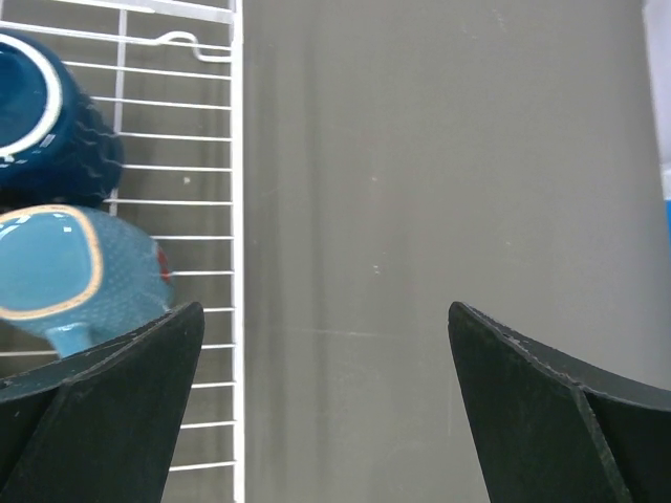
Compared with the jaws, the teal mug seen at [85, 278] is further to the left in the image.
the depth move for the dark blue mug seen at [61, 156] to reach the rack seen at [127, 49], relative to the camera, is farther
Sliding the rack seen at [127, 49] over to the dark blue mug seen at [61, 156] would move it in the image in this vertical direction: down.
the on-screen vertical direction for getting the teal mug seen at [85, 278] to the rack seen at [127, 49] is up
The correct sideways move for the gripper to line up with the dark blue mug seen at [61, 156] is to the left.
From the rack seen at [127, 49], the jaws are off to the right as seen in the photo.
